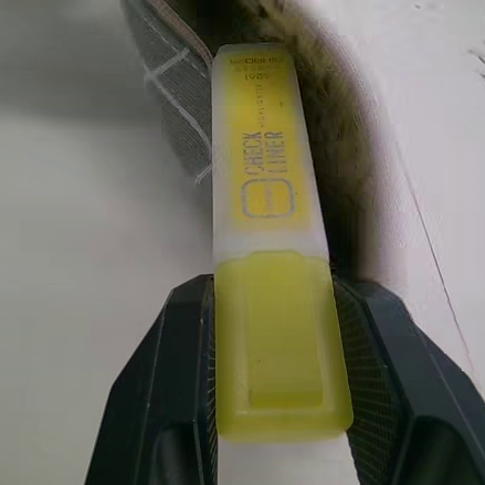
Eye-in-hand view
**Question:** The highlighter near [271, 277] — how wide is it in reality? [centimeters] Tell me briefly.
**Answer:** Side to side, the width of the highlighter near [271, 277] is about 2.4 centimeters.

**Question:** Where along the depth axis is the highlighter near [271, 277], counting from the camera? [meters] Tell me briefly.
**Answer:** The z-distance from the camera to the highlighter near [271, 277] is 0.088 meters.

